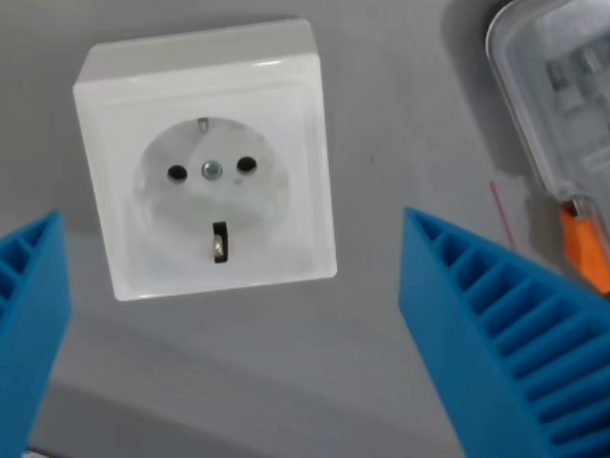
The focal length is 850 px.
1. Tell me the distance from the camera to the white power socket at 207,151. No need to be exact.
226 mm
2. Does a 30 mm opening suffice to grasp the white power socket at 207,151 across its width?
no
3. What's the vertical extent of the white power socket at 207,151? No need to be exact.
50 mm
